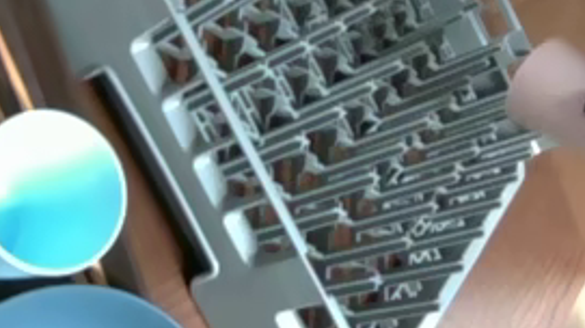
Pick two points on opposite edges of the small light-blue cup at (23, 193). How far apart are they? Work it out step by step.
Physical size ~ 7.4 cm
Opposite edges: (23, 113), (23, 277)
Size in the image = 277 - 113 = 164 px
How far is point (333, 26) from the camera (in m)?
0.56
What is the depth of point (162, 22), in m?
0.40
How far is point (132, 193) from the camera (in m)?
0.46
